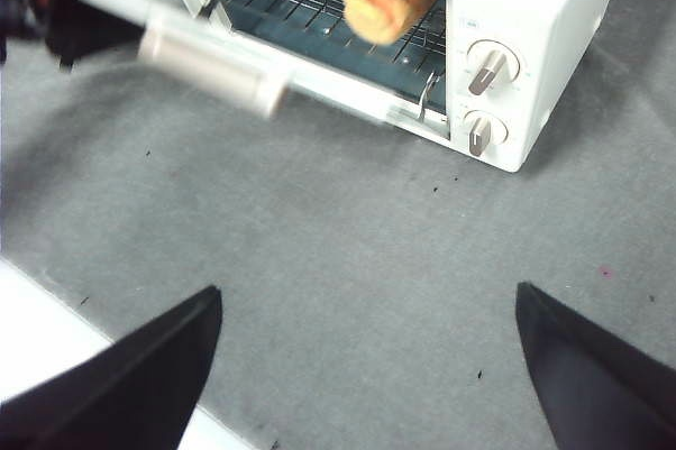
Centering the claw on the oven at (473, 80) means moving it 2.7 inches right and 0.5 inches up.
Distance from the claw tips to the bread is estimated at 12.0 inches.
Ignoring sideways offset, the oven is ahead of the fingertips along the approach axis by 9.2 inches.
